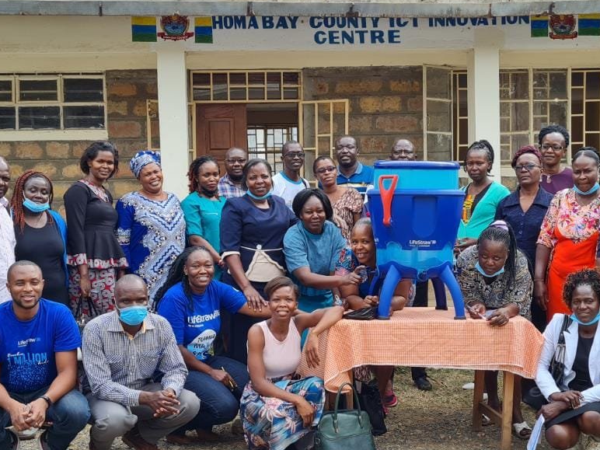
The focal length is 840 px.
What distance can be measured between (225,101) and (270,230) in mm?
4381

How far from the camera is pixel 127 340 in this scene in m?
4.52

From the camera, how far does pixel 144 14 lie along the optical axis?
781 cm

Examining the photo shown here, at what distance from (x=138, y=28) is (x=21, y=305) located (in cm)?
451

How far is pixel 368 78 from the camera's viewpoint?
9249 millimetres

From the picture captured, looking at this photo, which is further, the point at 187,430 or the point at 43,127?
the point at 43,127

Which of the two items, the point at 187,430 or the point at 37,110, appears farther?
the point at 37,110

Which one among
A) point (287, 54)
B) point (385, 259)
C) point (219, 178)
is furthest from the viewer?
point (287, 54)

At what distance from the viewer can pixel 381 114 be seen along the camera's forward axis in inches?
365

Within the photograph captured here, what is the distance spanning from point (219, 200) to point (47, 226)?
3.96 feet

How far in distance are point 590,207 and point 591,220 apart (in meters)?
0.08

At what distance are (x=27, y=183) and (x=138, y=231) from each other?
0.76 metres

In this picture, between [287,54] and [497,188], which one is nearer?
[497,188]

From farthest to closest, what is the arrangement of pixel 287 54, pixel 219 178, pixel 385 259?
pixel 287 54 → pixel 219 178 → pixel 385 259

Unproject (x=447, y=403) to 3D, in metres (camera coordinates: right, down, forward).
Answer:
(1.01, 1.23, 5.72)

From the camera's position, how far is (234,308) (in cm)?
502

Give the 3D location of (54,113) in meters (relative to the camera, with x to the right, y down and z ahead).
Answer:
(-2.65, -1.21, 9.35)

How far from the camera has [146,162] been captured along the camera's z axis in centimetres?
548

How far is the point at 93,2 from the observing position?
7787mm

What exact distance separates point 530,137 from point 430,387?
442 centimetres

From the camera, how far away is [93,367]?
4.46 m

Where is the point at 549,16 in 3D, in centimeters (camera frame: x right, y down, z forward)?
(249, -208, 823)

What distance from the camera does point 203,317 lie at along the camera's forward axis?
193 inches
